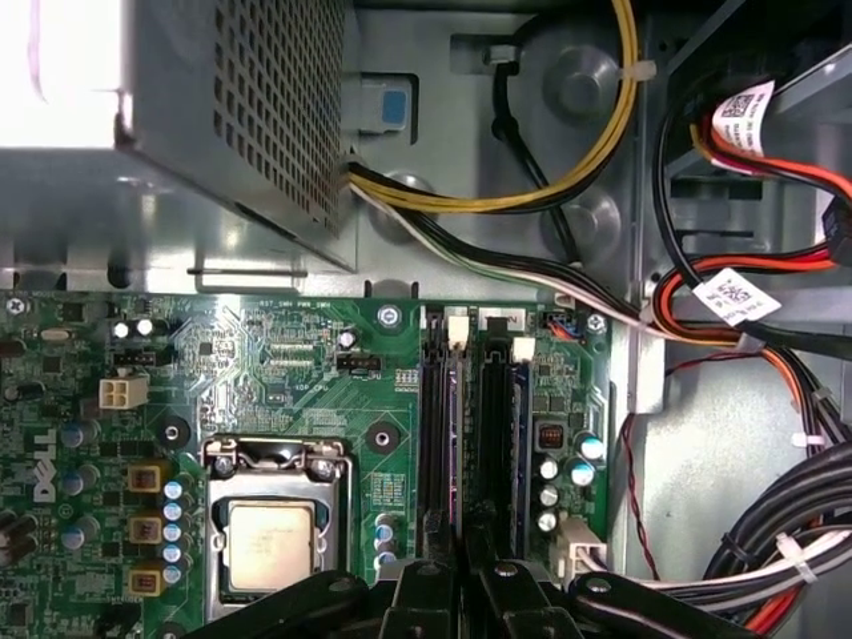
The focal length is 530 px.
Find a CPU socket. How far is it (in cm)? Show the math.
Pixel: (280, 493)
Opposite edges: (206, 528), (352, 524)
Apparent span = √((352 - 206)² + (528 - 524)²) = 146 px
True span ≈ 5.1 cm
Distance = focal length × true span / apparent span = 530 × 5.1 / 146 = 18.5 cm
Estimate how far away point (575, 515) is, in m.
0.180
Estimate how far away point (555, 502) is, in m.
0.179
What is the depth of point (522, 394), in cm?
17.3
